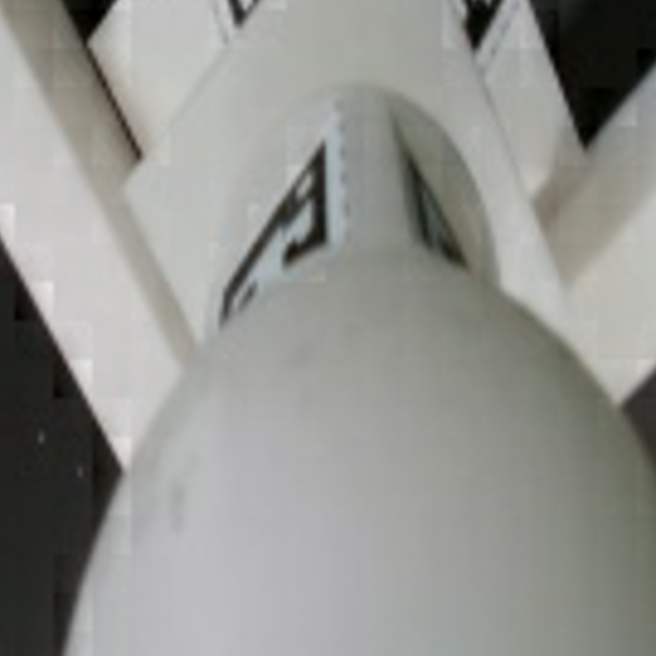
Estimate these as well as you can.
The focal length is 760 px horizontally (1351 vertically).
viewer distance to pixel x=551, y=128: 7.2 inches
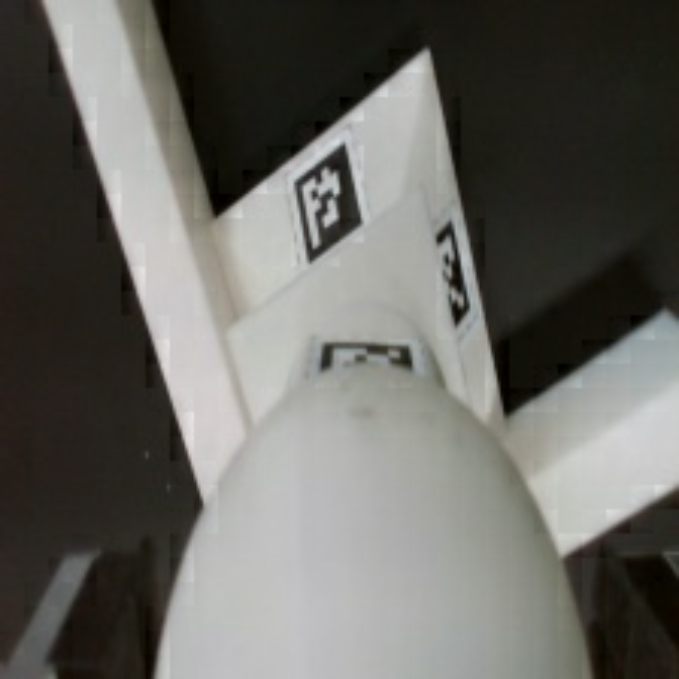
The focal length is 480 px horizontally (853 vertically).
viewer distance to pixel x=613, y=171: 7.0 inches
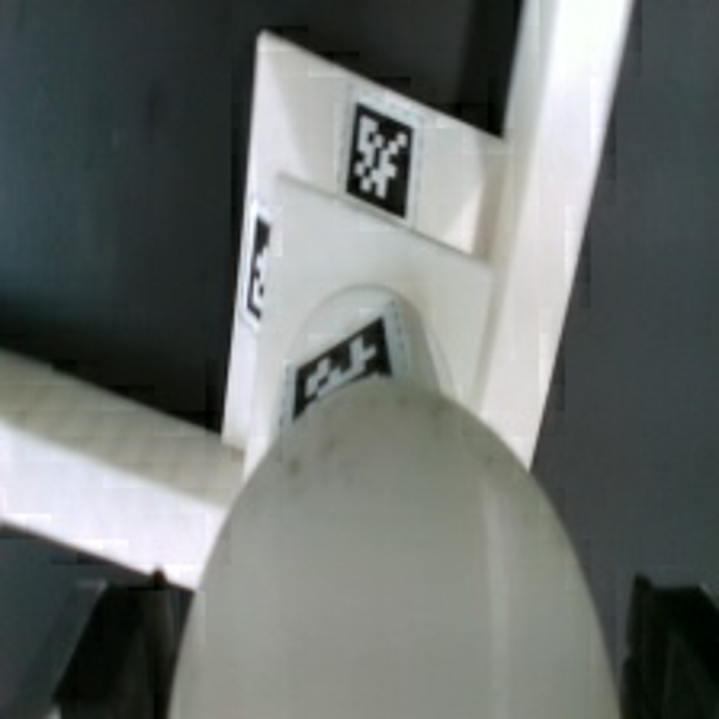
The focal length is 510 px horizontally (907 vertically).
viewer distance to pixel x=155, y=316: 7.6 inches
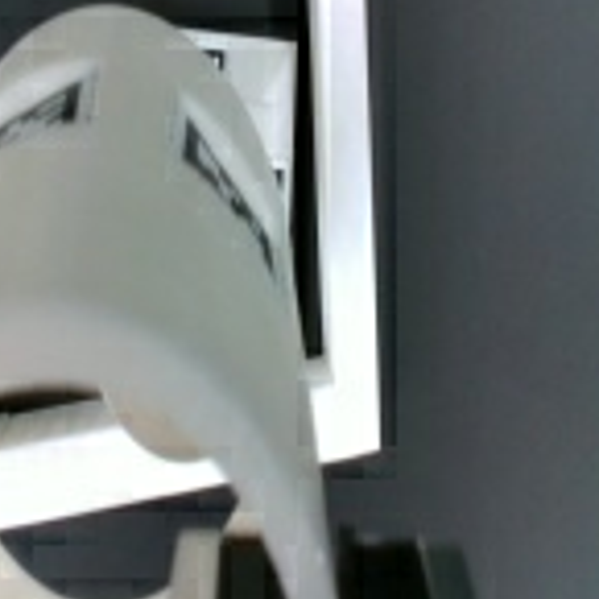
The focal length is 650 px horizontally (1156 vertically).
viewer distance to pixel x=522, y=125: 12.8 inches
